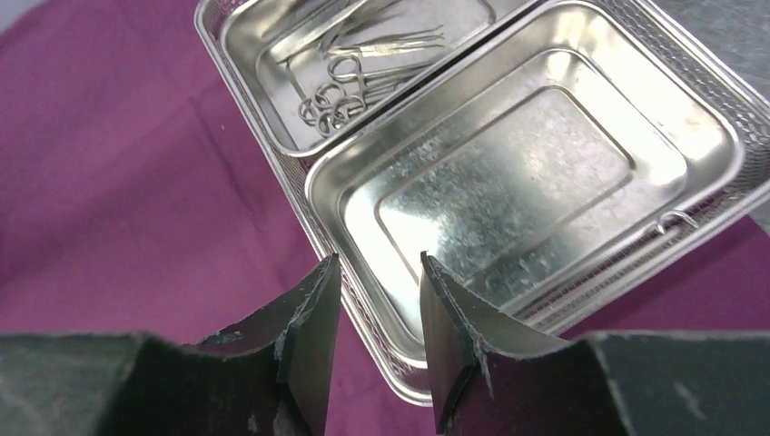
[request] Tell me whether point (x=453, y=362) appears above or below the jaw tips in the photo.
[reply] Below.
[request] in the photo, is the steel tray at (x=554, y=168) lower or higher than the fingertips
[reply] Higher.
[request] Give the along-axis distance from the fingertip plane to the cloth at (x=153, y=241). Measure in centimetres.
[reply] About 12.9 cm.
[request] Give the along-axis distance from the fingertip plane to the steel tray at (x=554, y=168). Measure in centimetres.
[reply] About 12.7 cm.
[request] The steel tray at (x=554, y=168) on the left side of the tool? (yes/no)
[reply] No.
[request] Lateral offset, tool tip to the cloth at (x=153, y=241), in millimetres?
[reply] 208 mm left.
